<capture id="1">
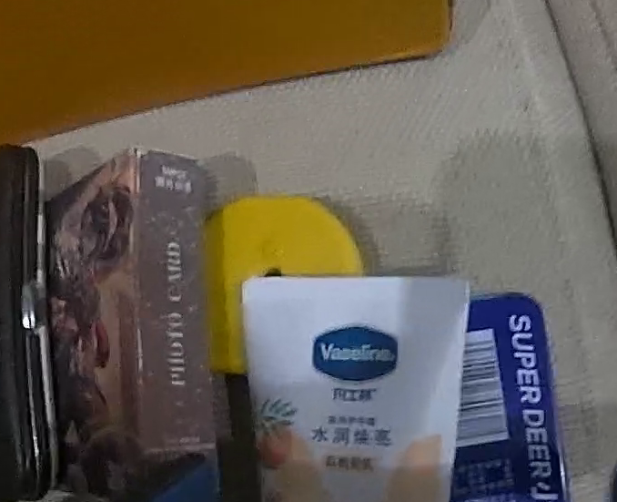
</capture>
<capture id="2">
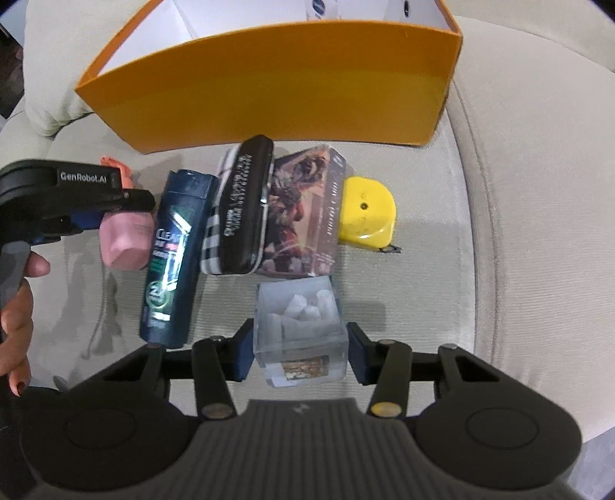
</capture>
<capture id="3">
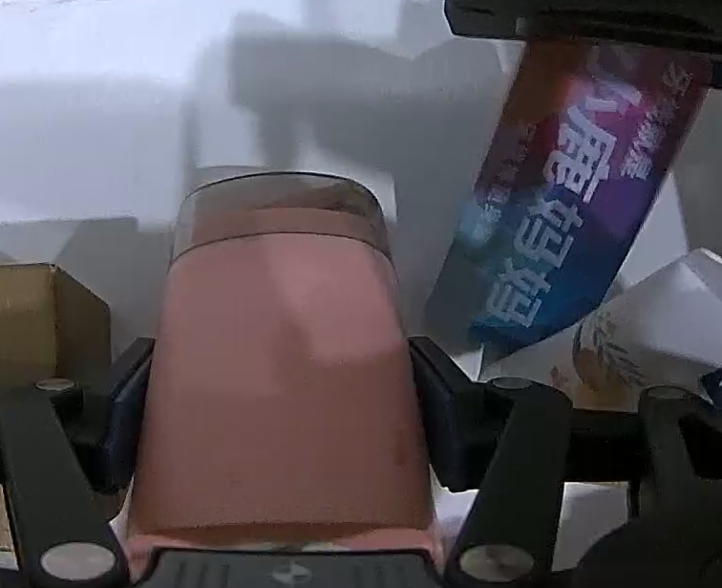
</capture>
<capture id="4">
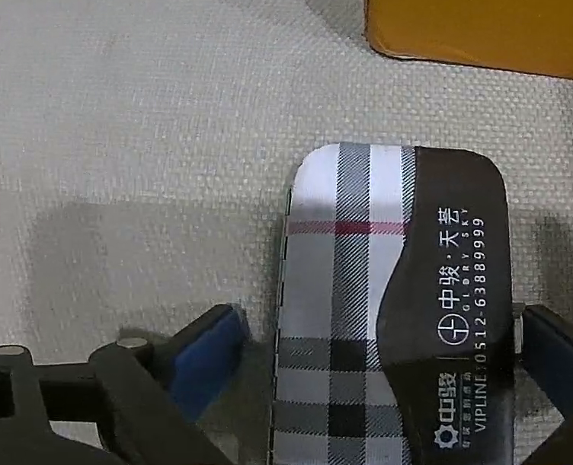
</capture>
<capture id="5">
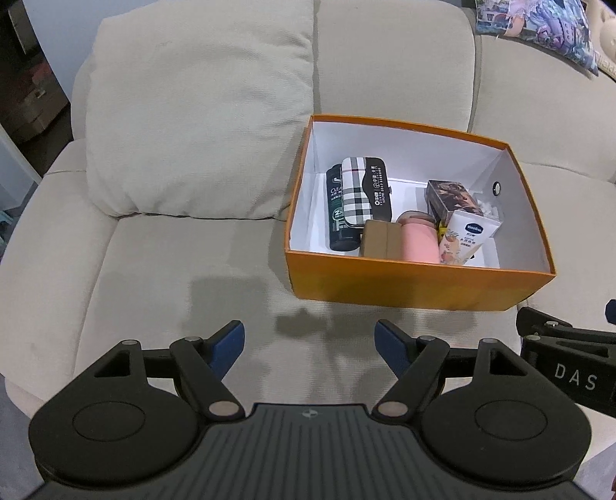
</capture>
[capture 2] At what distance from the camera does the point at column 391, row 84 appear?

Approximately 0.159 metres.

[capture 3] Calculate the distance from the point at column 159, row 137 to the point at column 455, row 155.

It's about 0.086 metres.

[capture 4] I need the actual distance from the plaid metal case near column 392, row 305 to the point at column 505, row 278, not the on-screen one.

~0.028 metres

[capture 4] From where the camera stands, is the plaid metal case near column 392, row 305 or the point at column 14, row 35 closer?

The plaid metal case near column 392, row 305 sits closer.

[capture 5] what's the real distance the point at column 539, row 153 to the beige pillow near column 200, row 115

Approximately 0.685 metres.

